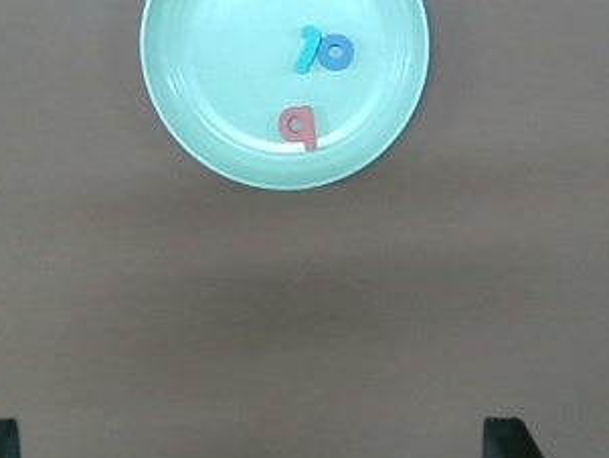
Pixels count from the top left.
Q: I need the actual distance from point (268, 408) to point (233, 440), not the on-screen one. No need to be exact.
A: It comes to 4 cm.
Q: Report the depth value at point (233, 440). No need to be exact.
A: That's 64 cm.
Q: How far away from the viewer does point (116, 339) sit? No need to be exact.
A: Depth: 62 cm.
Q: Along the viewing direction, how far away is point (268, 408)? No need to be exact.
A: It's about 63 cm away.
Q: Need depth of point (96, 209) from the camera. No need to be exact.
A: About 59 cm from the camera.
Q: Range to point (395, 221)? No need to be exact.
A: Approximately 59 cm.
Q: Guess how far point (197, 163) is from the lens. No need to be exact.
A: 58 cm from the camera.
Q: Estimate the camera's range to point (55, 205). No need to be exact.
A: Point (55, 205) sits about 59 cm away.
